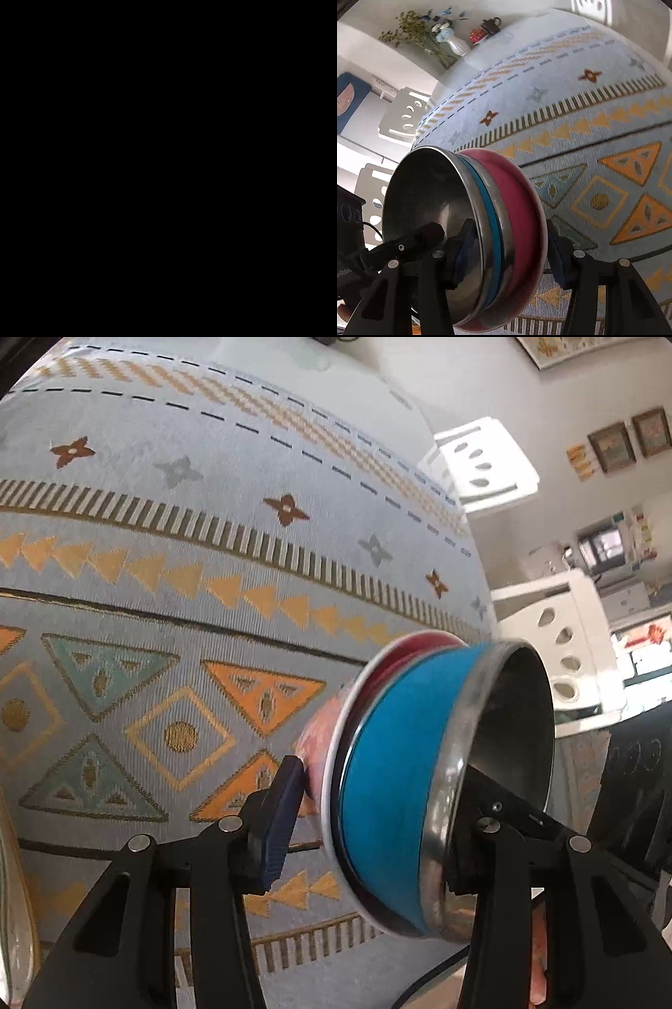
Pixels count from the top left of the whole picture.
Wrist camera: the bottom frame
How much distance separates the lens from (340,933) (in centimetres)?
16.7

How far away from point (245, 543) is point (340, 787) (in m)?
0.19

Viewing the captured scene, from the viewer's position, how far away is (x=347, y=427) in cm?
36.1

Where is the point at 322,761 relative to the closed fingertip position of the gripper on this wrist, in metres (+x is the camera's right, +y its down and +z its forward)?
(-0.014, -0.009, -0.025)

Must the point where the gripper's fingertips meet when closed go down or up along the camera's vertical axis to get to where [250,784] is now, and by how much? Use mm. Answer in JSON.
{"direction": "down", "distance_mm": 25}

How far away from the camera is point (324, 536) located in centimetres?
26.4

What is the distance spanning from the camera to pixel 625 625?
127.23 inches

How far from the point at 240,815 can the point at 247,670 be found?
0.12m

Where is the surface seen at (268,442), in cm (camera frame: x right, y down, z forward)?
(-7.3, -23.3, 25.6)

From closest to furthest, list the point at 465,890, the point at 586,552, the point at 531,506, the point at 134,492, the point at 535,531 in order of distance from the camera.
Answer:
the point at 465,890
the point at 134,492
the point at 531,506
the point at 535,531
the point at 586,552

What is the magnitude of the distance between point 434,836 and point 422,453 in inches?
25.73

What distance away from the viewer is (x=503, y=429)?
57.4 centimetres

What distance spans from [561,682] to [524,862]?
686 millimetres

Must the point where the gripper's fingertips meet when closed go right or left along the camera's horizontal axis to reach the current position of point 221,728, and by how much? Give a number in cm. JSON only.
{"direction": "left", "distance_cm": 7.5}

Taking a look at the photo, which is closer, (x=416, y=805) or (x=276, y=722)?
(x=416, y=805)

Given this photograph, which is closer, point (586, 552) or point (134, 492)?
point (134, 492)

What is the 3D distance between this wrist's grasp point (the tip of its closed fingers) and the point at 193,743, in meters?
0.09

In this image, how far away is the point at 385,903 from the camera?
0.09 m

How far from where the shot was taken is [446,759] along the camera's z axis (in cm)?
7.5

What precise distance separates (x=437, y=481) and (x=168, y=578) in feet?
1.69

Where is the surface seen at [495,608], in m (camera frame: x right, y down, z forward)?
(0.382, -0.159, 0.687)

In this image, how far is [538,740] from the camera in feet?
0.45

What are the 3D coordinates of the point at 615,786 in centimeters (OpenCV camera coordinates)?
(17.4, 7.1, 13.2)

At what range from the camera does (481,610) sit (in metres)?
0.42

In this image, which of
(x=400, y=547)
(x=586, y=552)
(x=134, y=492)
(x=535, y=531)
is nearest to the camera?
(x=134, y=492)

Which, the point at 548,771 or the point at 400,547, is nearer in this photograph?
the point at 548,771

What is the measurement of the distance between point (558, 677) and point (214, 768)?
27.47 inches
